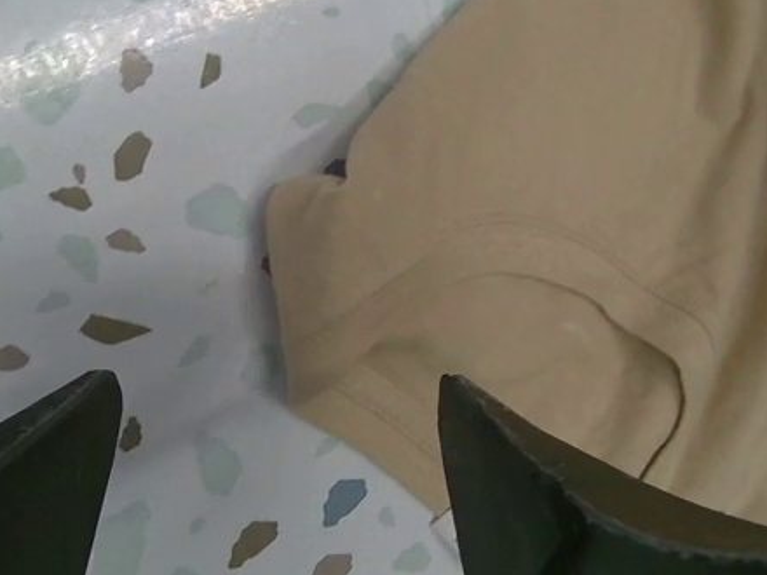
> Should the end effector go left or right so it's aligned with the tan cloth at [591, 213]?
right
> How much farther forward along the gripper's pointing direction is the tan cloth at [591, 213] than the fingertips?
approx. 0.098 meters
